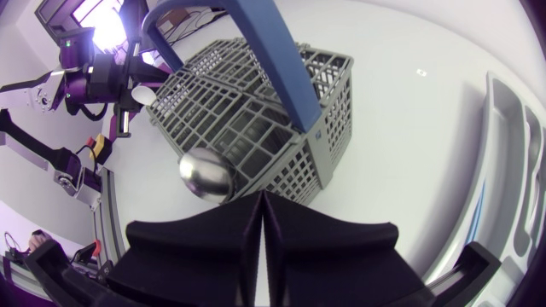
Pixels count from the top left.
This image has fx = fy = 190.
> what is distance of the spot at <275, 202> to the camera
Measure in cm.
7.7cm
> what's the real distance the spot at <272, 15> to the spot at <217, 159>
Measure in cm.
7.9cm
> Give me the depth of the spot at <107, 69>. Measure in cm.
17.1cm
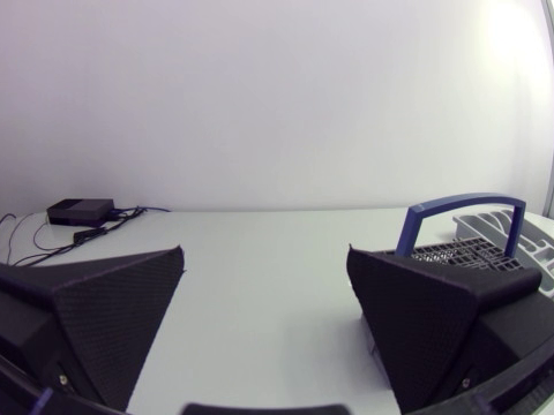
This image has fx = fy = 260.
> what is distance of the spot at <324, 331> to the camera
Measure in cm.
34.8cm
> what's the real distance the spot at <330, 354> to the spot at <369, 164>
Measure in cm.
60.8cm
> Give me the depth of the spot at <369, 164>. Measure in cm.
77.0cm
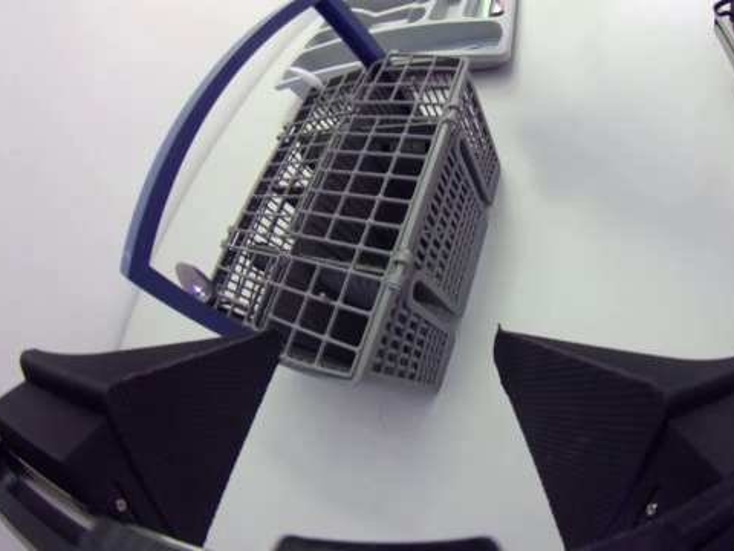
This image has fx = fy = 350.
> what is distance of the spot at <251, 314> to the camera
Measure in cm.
20.6cm
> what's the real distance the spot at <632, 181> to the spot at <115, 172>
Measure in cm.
75.1cm
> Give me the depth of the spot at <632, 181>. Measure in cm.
21.7cm
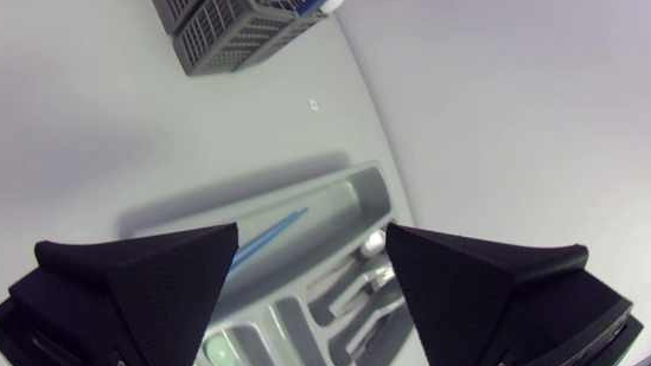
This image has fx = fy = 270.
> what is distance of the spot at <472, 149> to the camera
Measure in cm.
53.9cm
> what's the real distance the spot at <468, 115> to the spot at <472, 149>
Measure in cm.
7.7cm
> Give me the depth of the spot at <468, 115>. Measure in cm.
52.9cm
